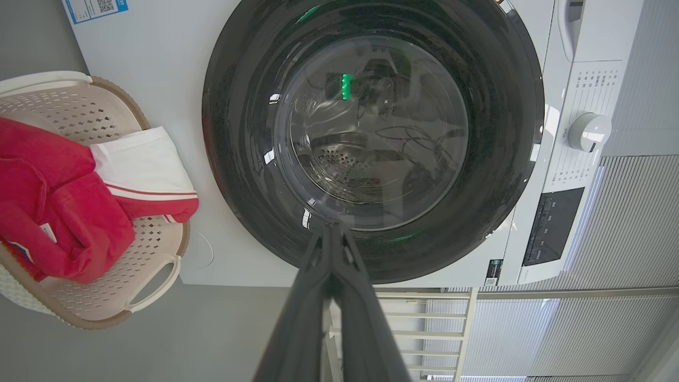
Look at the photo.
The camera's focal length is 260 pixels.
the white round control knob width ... 48mm.
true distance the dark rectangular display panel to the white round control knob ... 150mm.
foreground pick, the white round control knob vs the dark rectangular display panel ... The white round control knob.
